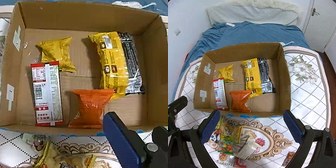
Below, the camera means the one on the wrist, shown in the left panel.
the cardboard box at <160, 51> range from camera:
13.2 in
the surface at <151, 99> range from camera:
14.3 in
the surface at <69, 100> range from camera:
13.6 in
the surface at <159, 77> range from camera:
13.3 in
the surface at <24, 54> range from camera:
13.7 in
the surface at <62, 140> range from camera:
13.0 in
